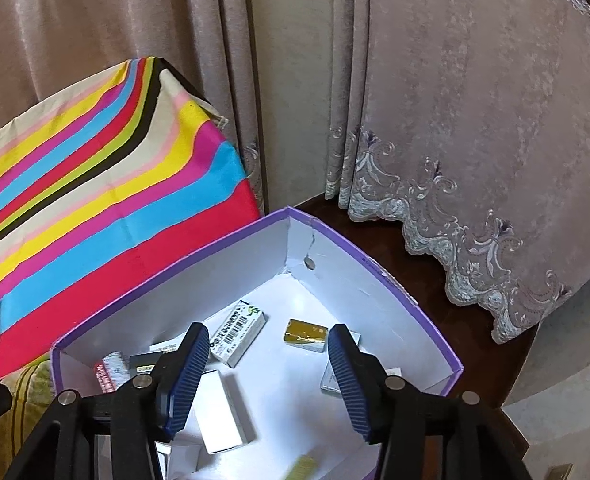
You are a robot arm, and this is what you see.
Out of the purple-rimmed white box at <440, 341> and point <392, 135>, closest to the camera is the purple-rimmed white box at <440, 341>.
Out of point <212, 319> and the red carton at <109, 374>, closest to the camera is the red carton at <109, 374>.
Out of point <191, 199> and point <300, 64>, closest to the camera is point <191, 199>.
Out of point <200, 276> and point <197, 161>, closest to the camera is point <200, 276>.
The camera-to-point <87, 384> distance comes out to 0.19 meters.
